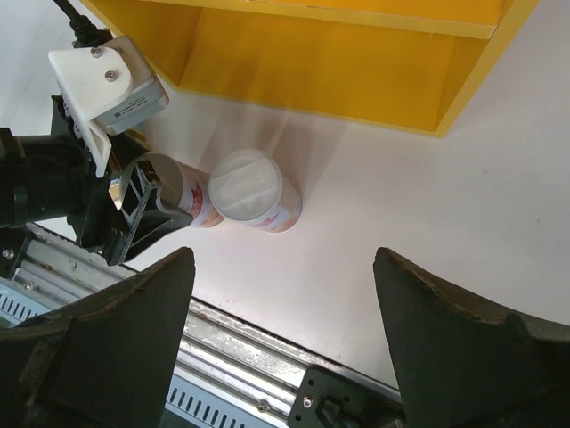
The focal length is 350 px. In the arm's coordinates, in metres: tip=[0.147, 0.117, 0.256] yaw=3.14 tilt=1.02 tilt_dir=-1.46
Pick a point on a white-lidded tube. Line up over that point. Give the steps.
White-lidded tube: pixel (252, 193)
Going straight down, the gripper lands at: (325, 254)
Error right in the picture ~ -0.053 m
Error up in the picture ~ 0.051 m
Picture right, in the arm's axes = (cos(yaw), sin(yaw)) = (cos(3.14), sin(3.14)) = (-1.000, 0.002)
Picture up, in the arm's axes = (-sin(yaw), cos(yaw)) = (-0.002, -1.000)
Move = error right * picture right + error up * picture up = -0.053 * (-1.000, 0.002) + 0.051 * (-0.002, -1.000) = (0.053, -0.051) m
New position = tip + move = (0.147, 0.117) + (0.053, -0.051) = (0.200, 0.066) m
Distance to move = sqrt(0.053**2 + (-0.051)**2) = 0.074 m
Lined up before the move (within 0.02 m)? 0.074 >= 0.02, so no
